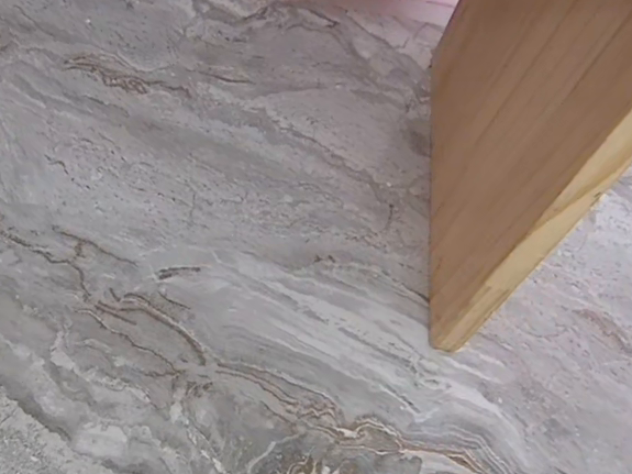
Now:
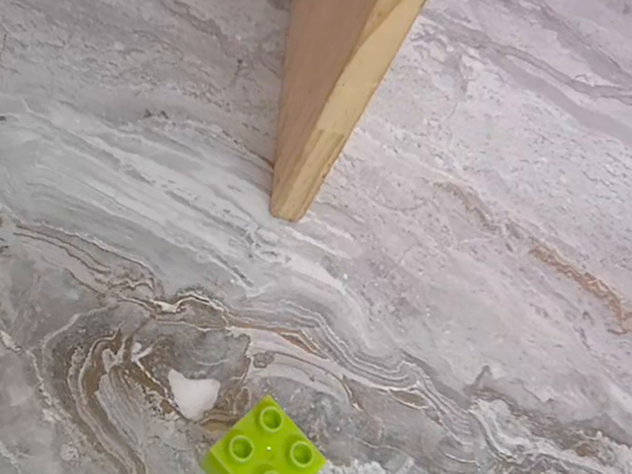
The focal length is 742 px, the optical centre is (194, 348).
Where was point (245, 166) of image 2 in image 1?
[404, 302]
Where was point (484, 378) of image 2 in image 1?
out of view
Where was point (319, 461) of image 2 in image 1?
out of view
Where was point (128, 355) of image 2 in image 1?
out of view
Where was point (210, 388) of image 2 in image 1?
out of view
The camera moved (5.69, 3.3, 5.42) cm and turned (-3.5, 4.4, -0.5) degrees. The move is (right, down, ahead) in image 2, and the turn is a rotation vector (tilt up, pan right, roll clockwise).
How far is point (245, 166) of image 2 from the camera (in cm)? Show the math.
Same point in image 1: (404, 302)
Lens distortion: small, but non-square pixels can throw off triangulation
Estimated depth ~ 34.2 cm
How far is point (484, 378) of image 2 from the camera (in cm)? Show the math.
Same point in image 1: out of view, so can't triangulate
Estimated depth ~ 32.4 cm
